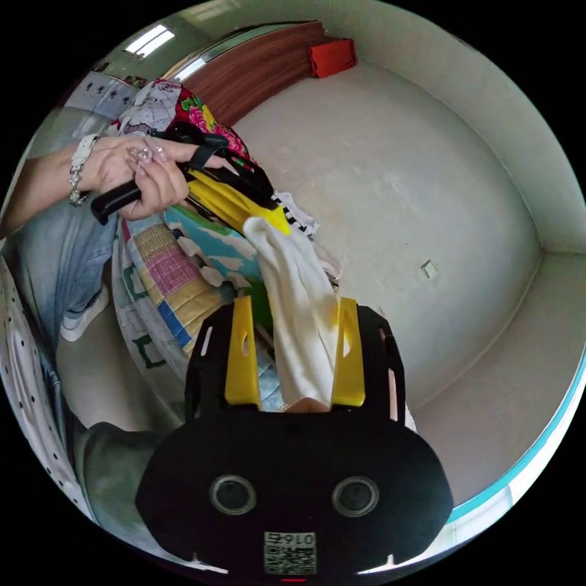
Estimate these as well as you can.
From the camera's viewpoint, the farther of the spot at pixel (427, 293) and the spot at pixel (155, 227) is the spot at pixel (427, 293).
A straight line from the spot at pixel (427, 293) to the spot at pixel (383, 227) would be 2.6 ft long.
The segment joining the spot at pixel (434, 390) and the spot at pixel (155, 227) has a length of 9.5 ft.
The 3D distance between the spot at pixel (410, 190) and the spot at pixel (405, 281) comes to 2.9 ft.
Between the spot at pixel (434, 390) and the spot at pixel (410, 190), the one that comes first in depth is the spot at pixel (410, 190).
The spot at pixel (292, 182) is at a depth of 4.7 ft.
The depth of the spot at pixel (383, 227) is 4.5 ft.
